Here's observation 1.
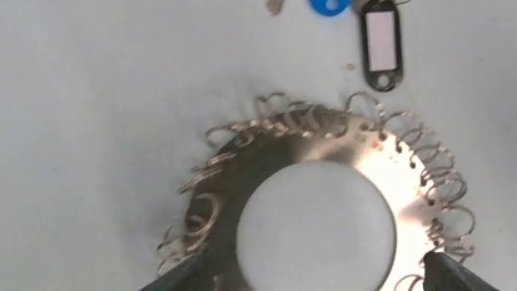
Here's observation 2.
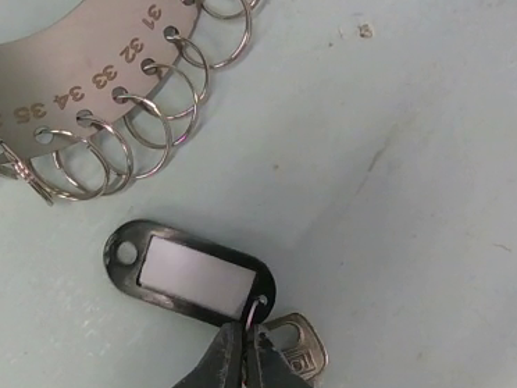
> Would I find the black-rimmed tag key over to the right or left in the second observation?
left
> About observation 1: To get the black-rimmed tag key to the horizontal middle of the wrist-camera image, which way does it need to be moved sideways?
left
